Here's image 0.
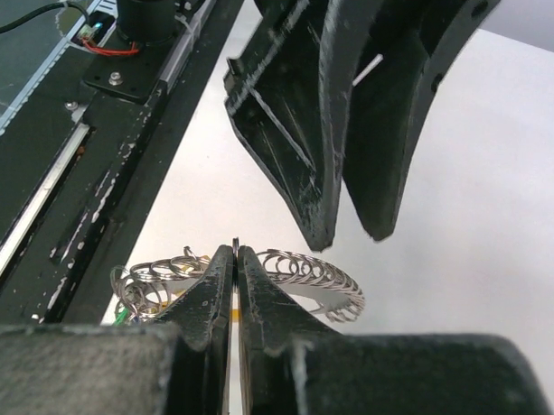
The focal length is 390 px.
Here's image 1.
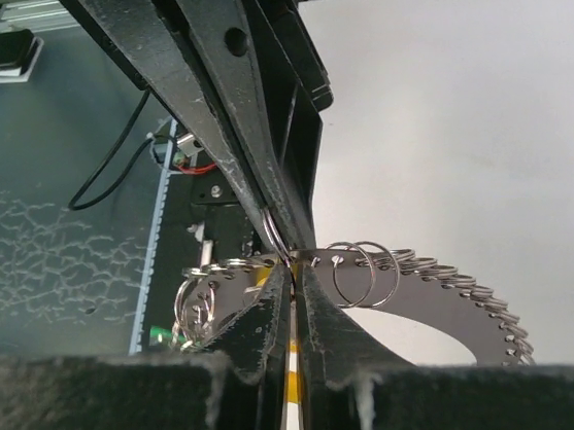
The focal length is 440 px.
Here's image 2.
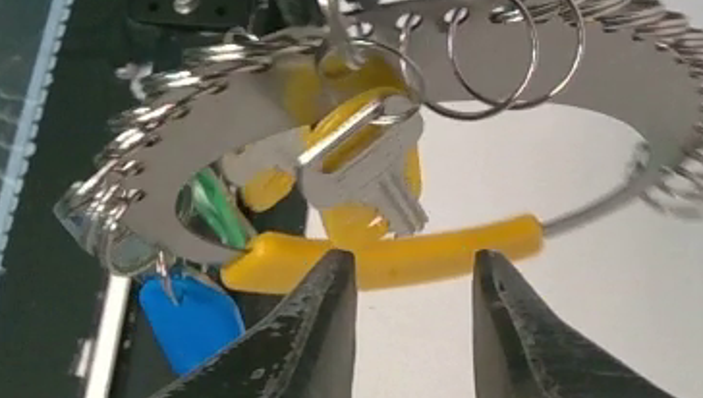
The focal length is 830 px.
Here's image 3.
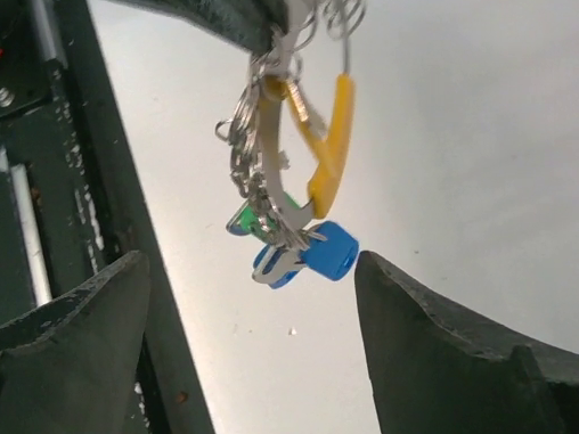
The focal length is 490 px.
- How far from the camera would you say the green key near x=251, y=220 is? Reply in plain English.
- Roughly 6.6in.
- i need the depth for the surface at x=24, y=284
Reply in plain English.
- About 13.9in from the camera.
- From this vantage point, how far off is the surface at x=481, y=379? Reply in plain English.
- Somewhere near 2.7in.
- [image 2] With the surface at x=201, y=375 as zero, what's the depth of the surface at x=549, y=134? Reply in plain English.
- 14.7in more distance.
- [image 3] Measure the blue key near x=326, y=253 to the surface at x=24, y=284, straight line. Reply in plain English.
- Roughly 11.0in.
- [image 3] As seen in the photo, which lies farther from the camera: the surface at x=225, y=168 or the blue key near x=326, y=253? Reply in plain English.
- My answer is the surface at x=225, y=168.
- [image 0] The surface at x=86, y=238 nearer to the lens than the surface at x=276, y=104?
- Nope.
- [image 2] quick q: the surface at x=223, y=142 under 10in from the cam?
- Yep.
